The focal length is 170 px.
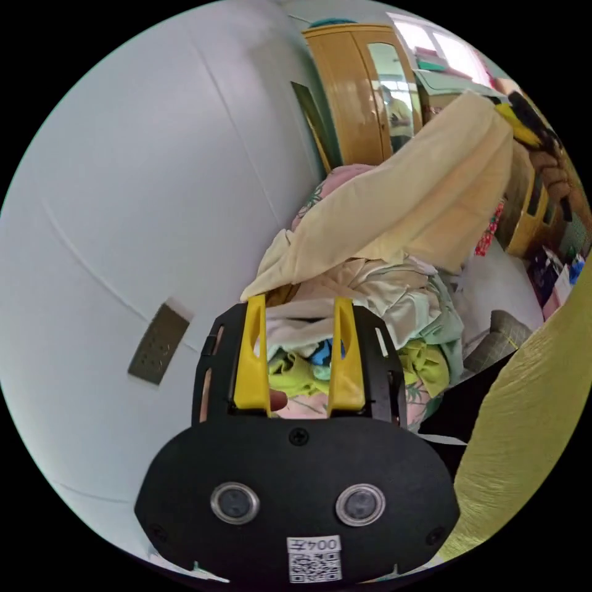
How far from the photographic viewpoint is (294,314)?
0.36 metres

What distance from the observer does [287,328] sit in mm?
323

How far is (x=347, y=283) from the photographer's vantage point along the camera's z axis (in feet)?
1.60

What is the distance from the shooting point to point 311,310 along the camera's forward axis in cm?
37.3

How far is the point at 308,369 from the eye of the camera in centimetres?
33.9
